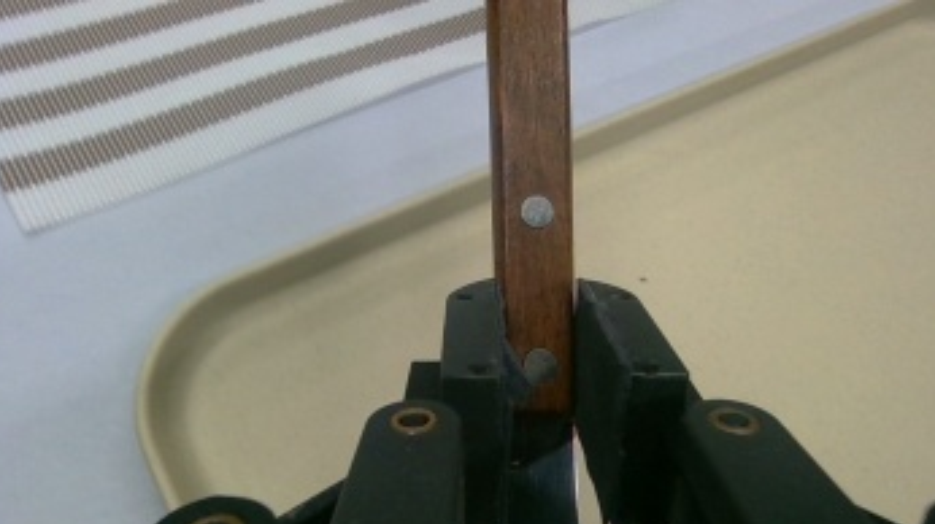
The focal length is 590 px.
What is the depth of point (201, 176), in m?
0.179
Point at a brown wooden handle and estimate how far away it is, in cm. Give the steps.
Position in the image: (528, 47)
Edge pixels: (492, 207), (570, 205)
Size in the image = √((570 - 492)² + (207 - 205)²) = 78 px
Physical size ≈ 1.3 cm
Distance = focal length × physical size / size in the image = 590 × 1.3 / 78 = 9.8 cm
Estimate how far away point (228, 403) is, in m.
0.152
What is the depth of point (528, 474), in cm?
9.2
